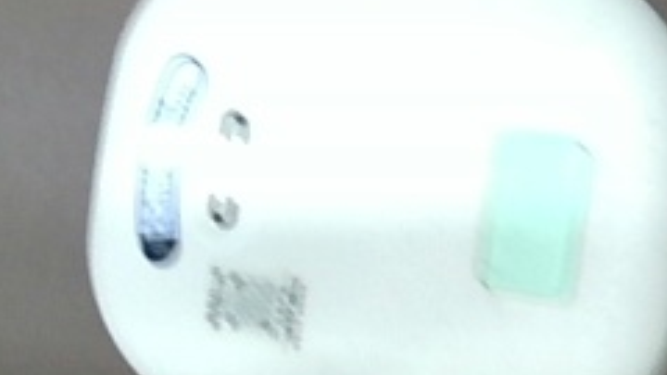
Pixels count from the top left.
Give your best guess for how wide the pale mint-green button located at (540,176) is. Use inches. No need to be exact.
About 1 inch.
Estimate the distance between the camera and the oval blue-edged label located at (176,98). Use inches. No need to be exact.
About 13 inches.
What is the true length of the pale mint-green button located at (540,176), not its size in pixels? Use inches. No need to be exact.
About 2 inches.
Where along the depth axis is the pale mint-green button located at (540,176), counting from the camera? Use inches. No need to be exact.
About 12 inches.
